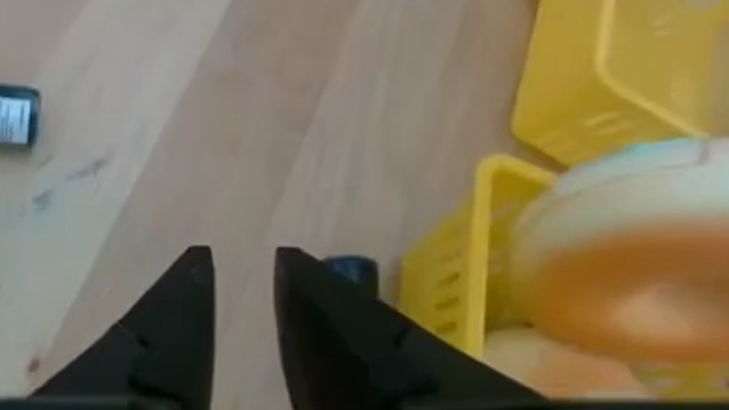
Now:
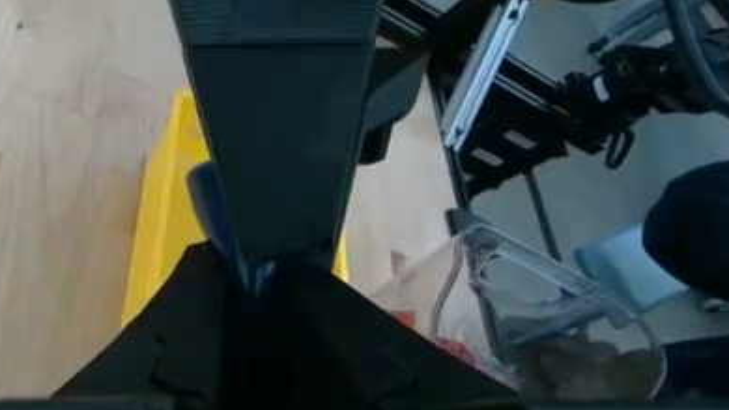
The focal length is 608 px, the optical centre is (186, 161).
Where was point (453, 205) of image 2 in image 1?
out of view
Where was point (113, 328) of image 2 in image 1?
[508, 92]
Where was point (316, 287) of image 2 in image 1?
on the gripper
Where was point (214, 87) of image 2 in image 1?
moved
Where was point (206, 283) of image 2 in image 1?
on the gripper
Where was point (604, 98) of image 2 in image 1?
out of view
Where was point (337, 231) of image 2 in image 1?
moved
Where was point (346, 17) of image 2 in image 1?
moved
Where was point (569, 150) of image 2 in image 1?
out of view
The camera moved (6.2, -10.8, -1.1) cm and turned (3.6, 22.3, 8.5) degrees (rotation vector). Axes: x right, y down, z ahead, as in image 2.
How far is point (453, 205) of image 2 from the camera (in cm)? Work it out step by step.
Match in image 1: out of view, so can't triangulate
Estimated depth: about 51.8 cm
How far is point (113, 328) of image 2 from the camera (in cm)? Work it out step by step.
Match in image 1: (508, 92)
Lens distortion: small
Corrected for the turn = (508, 92) rotated by (-3.6, -22.3, -8.5) degrees = (236, 111)
Shift in y = 111 - 328 = -217 px
Pixels from centre = 111 - 161 = -50 px
Depth = (focal length * move down - pixels from centre * move ahead) / shift = (608 * (-10.8) - (-50) * (-1.1)) / (-217) = (-6566.4 - 55) / (-217) = -6621.4 / (-217) = 30.5 cm
